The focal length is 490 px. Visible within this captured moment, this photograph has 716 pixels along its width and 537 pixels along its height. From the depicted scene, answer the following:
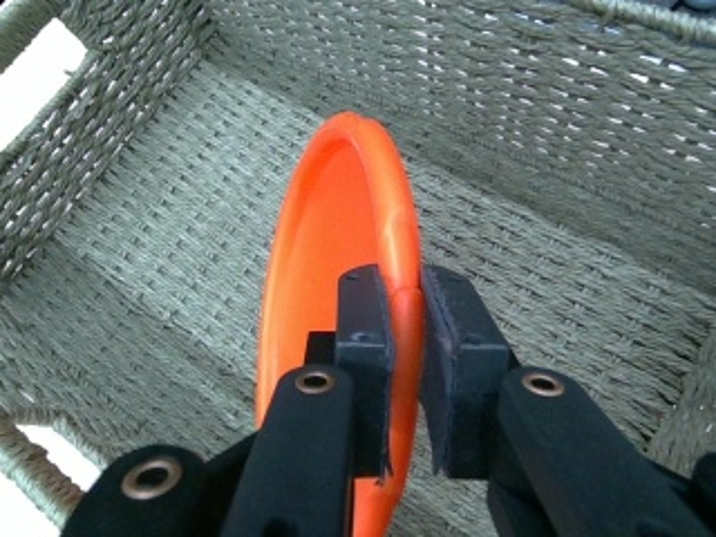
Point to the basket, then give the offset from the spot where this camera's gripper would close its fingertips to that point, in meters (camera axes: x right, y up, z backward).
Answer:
[99,224], offset (-0.186, 0.037, -0.220)

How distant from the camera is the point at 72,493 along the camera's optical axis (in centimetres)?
16.4

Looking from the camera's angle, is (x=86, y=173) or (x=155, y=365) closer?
(x=155, y=365)

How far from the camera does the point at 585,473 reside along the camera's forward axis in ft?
0.176

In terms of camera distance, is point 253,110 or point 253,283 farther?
point 253,110

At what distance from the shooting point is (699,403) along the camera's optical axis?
209 millimetres

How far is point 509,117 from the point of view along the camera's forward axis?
26.6 centimetres

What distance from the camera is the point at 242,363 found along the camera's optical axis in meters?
0.282

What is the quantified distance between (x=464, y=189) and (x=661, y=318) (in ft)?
0.408

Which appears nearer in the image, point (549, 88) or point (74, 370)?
point (549, 88)

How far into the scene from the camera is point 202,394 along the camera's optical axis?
28.0 cm

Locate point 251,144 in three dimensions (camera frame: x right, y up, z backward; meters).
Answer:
(-0.073, 0.085, -0.333)

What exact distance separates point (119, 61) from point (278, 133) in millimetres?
110

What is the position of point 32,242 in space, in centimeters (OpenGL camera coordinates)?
(-21.9, 1.7, -32.2)

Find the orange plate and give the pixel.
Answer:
(325, 258)

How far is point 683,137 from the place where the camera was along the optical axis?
0.212 metres

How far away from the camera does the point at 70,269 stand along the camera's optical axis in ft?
1.063

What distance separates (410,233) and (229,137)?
269mm

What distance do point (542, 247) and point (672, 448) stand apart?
114 mm
